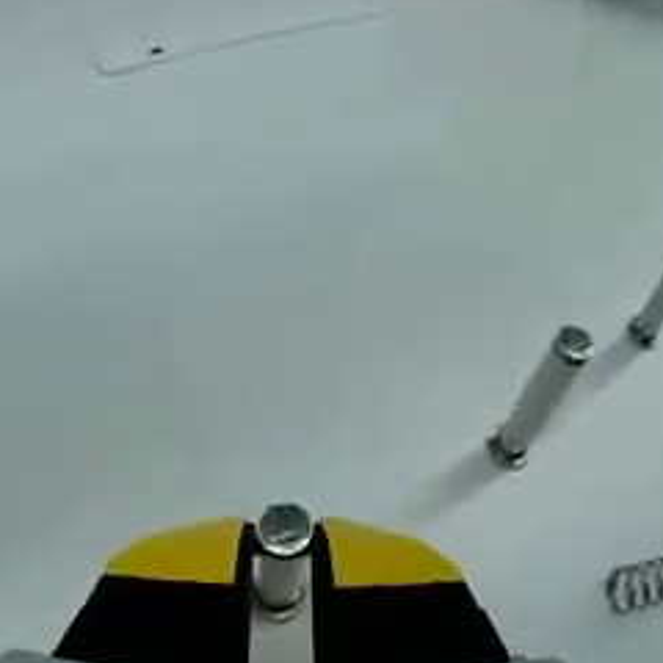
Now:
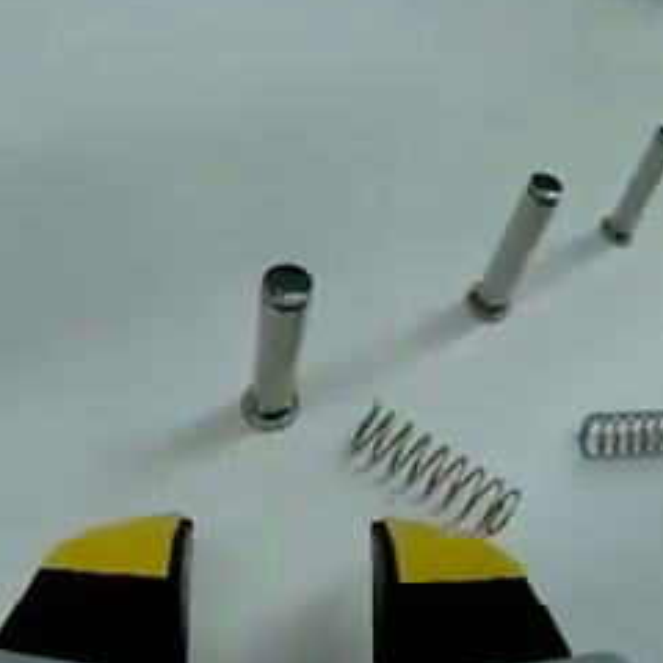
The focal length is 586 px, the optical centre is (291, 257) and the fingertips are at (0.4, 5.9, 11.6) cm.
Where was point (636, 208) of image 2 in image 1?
out of view
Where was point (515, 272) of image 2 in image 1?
[538, 422]
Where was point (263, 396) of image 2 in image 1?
[270, 594]
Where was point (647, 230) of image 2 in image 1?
out of view
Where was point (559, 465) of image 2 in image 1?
[588, 623]
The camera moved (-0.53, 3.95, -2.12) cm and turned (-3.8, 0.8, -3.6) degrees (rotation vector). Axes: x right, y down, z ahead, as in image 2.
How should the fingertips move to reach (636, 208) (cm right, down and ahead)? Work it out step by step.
Same point in image 1: out of view, so can't triangulate
Depth ≈ 22.9 cm
Right of the camera ≈ 15.5 cm
Down from the camera ≈ -2.2 cm
From the fingertips = (right, down, depth) - fingertips = (15.5, -2.2, 22.9) - (0.4, 5.9, 11.6) = (15.1, -8.1, 11.3) cm
Would the fingertips close on that exact spot? no
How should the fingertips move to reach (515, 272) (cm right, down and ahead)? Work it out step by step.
Same point in image 1: (538, 422)
Lens distortion: too large to triangulate
Depth ≈ 19.0 cm
Right of the camera ≈ 7.6 cm
Down from the camera ≈ 0.5 cm
From the fingertips = (right, down, depth) - fingertips = (7.6, 0.5, 19.0) - (0.4, 5.9, 11.6) = (7.2, -5.4, 7.4) cm
Would the fingertips close on that exact spot? no
